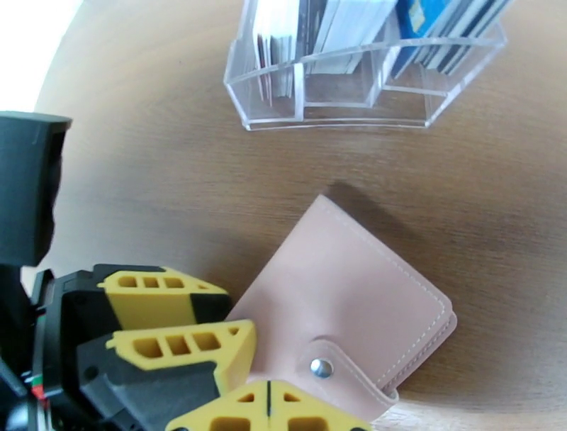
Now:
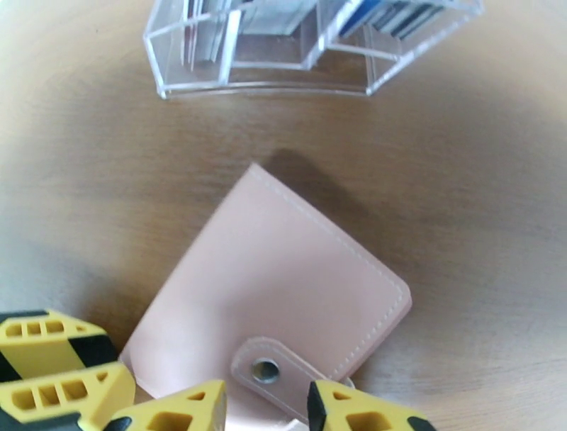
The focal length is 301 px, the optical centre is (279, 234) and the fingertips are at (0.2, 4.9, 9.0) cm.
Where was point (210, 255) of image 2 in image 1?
[286, 270]
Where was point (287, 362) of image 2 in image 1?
[341, 364]
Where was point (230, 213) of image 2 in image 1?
[304, 234]
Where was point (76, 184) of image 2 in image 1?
[171, 202]
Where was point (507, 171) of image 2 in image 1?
[557, 195]
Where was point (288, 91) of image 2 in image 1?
[356, 126]
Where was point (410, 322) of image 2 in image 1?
[463, 340]
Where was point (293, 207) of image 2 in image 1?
[351, 232]
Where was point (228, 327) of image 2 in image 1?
[298, 328]
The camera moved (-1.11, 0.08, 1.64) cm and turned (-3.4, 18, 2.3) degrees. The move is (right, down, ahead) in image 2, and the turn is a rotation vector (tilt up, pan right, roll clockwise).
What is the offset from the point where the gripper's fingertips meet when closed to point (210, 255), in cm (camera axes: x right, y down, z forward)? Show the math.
Same point in image 1: (286, 270)
Lens distortion: small, but the point shifts too little to triangulate reliably
Estimated depth ≈ 10.6 cm
Right of the camera = (x − centre x) × depth / focal length = (210 − 279) × 10.6 / 301 = -2.4 cm
Down from the camera = (y − centre y) × depth / focal length = (255 − 234) × 10.6 / 301 = 0.7 cm
Offset = (right, down, depth) − fingertips = (-2.4, 0.7, 10.6) − (0.2, 4.9, 9.0) = (-2.6, -4.2, 1.6) cm
Is that point where the fingertips would close? no
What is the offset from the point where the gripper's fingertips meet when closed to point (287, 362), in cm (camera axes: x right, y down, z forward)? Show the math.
Same point in image 1: (341, 364)
Lens distortion: too large to triangulate
Estimated depth ≈ 10.0 cm
Right of the camera ≈ 0.3 cm
Down from the camera ≈ 4.6 cm
Offset = (right, down, depth) − fingertips = (0.3, 4.6, 10.0) − (0.2, 4.9, 9.0) = (0.1, -0.3, 1.0) cm
Is that point where the fingertips would close? maybe
